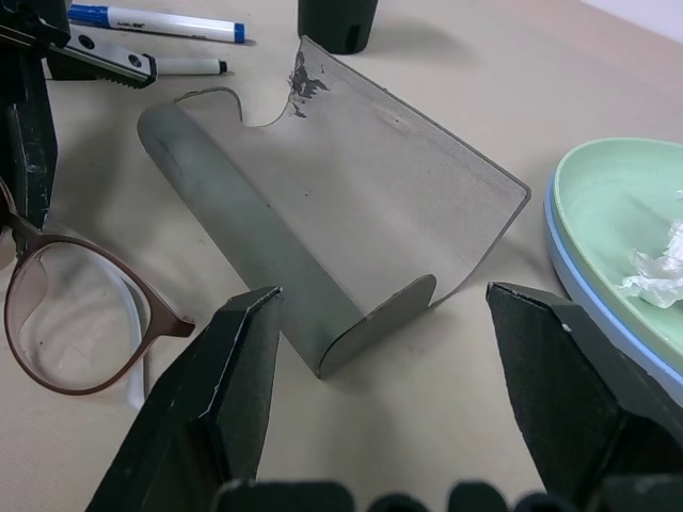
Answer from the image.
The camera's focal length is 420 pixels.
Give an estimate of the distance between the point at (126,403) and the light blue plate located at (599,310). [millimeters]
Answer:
~171 mm
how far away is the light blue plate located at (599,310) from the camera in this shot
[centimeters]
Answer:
Roughly 15.5 cm.
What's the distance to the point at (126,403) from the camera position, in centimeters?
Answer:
Its depth is about 13.8 cm.
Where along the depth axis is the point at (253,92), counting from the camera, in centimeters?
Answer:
27.5 cm.
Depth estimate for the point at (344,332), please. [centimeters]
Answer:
The point at (344,332) sits about 13.7 cm away.
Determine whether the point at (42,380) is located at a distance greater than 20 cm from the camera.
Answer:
No.
